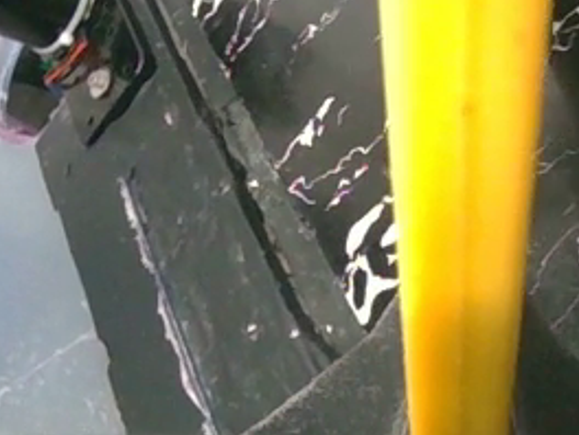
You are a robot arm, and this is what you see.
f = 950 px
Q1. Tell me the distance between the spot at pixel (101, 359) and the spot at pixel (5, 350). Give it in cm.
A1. 10.7

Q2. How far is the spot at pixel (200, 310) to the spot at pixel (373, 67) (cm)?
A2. 14.7

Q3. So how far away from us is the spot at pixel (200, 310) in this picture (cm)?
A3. 47.9

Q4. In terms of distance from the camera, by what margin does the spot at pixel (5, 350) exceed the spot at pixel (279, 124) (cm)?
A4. 14.8

